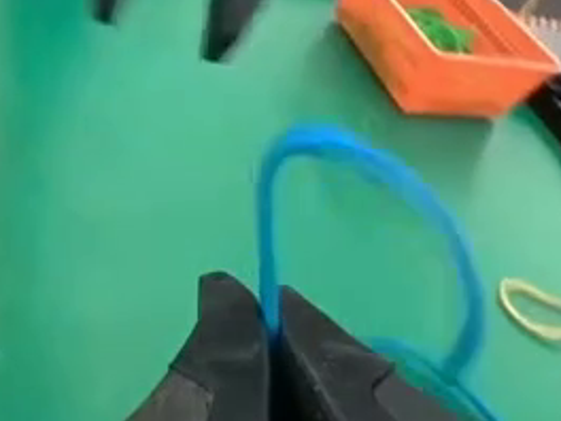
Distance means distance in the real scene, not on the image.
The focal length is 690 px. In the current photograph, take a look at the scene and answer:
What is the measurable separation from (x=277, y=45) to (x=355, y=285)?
0.22m

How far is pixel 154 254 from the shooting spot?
1.048 feet

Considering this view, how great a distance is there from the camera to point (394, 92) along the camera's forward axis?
19.43 inches

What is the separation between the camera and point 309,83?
1.569 ft

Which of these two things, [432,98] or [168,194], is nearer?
[168,194]

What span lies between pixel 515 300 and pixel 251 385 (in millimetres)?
346

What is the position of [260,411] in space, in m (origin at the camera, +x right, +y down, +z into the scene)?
(-0.002, 0.019, 0.067)

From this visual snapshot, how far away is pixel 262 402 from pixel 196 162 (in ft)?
1.03

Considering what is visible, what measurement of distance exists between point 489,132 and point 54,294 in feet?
1.15

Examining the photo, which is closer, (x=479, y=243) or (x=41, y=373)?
(x=41, y=373)

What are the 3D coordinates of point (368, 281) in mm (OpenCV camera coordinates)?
(44, 36, 360)

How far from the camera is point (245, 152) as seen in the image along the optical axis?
1.309 ft

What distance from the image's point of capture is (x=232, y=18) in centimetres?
11.7

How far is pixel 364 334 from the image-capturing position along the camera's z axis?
33.4 cm

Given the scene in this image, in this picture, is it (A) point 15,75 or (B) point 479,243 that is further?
(B) point 479,243

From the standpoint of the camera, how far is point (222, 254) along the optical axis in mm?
336

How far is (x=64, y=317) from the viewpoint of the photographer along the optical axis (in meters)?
0.28
